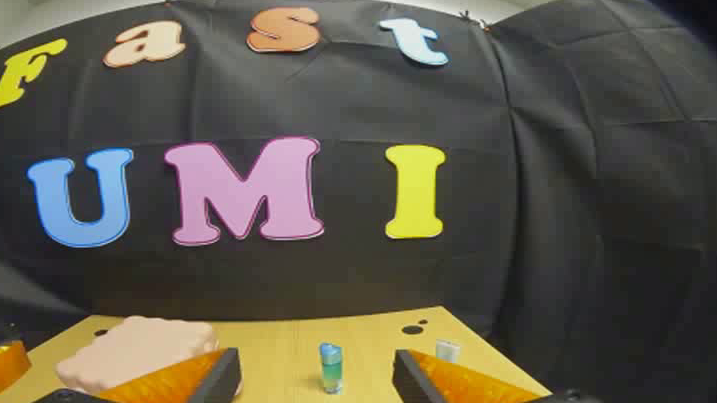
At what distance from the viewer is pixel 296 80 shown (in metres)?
0.680

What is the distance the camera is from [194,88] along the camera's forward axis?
61.8cm

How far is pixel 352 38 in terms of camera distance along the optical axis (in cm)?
70.5

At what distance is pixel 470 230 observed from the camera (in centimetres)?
84.4

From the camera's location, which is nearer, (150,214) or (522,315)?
(150,214)

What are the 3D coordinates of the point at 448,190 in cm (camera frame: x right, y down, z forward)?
(24.9, -4.2, 80.8)

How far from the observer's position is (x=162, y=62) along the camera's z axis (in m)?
0.588

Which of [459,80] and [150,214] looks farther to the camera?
[459,80]

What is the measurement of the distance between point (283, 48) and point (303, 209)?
0.494 m

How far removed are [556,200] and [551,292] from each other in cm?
31.7

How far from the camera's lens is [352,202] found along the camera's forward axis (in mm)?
744

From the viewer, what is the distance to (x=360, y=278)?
2.563 ft

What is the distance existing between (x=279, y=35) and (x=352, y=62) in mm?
214

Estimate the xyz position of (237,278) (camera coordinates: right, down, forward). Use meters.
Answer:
(-0.304, 0.216, 0.700)

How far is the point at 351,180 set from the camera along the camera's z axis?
2.416 feet

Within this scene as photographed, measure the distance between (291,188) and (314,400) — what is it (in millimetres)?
522

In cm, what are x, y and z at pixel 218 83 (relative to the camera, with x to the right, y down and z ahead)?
(-32.0, -34.8, 62.9)

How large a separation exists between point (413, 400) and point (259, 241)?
2.157 feet

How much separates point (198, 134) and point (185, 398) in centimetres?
69.9

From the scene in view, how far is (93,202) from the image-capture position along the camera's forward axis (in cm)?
56.8

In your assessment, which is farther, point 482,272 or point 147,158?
point 482,272
